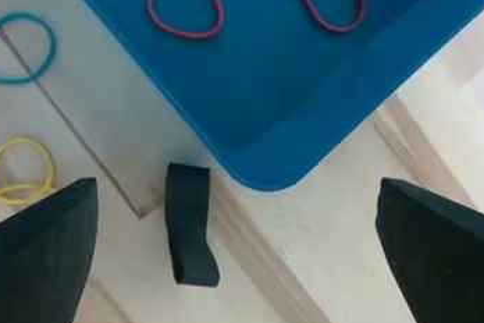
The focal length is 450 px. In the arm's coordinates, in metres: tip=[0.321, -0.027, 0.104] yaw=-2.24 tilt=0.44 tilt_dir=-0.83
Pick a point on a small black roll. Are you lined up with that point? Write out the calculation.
Small black roll: at (189, 224)
Spot straight below the gripper: (211, 182)
Gap right in the image ≈ -0.010 m
Gap up in the image ≈ -0.019 m
Image right, in the arm's axes = (cos(yaw), sin(yaw)) = (cos(-2.24), sin(-2.24)) = (-0.620, -0.784)
Image up, in the arm's axes = (-sin(yaw), cos(yaw)) = (0.784, -0.620)
Move = gap right · image right + gap up · image up = -0.010 · (-0.620, -0.784) + (-0.019) · (0.784, -0.620) = (-0.009, 0.020) m
New position = tip + move = (0.321, -0.027) + (-0.009, 0.020) = (0.312, -0.007) m
Length of the move = √((-0.009)² + 0.020²) = 0.022 m
Lined up (within 0.02 m)? 0.022 ≥ 0.02, so no
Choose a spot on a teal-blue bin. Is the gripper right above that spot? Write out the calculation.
Teal-blue bin: at (347, 29)
Spot straight below the gripper: (211, 182)
Gap right in the image ≈ 0.072 m
Gap up in the image ≈ 0.078 m
Image right, in the arm's axes = (cos(yaw), sin(yaw)) = (cos(-2.24), sin(-2.24)) = (-0.620, -0.784)
Image up, in the arm's axes = (-sin(yaw), cos(yaw)) = (0.784, -0.620)
Move = gap right · image right + gap up · image up = 0.072 · (-0.620, -0.784) + 0.078 · (0.784, -0.620) = (0.017, -0.105) m
New position = tip + move = (0.321, -0.027) + (0.017, -0.105) = (0.338, -0.132) m
Length of the move = √(0.017² + (-0.105)²) = 0.106 m
Lined up (within 0.02 m)? 0.106 ≥ 0.02, so no
